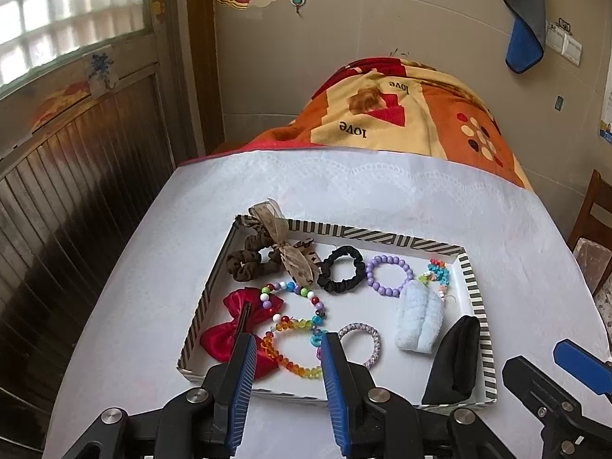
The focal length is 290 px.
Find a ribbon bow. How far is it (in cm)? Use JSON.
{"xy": [295, 256], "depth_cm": 34.2}
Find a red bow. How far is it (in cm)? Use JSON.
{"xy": [218, 340], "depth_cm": 28.8}
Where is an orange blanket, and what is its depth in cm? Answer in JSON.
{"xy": [376, 103], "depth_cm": 52.6}
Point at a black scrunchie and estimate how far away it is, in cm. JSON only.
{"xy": [324, 280], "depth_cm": 34.6}
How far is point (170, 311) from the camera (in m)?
0.324
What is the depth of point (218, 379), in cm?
8.8
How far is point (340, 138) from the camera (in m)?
0.480
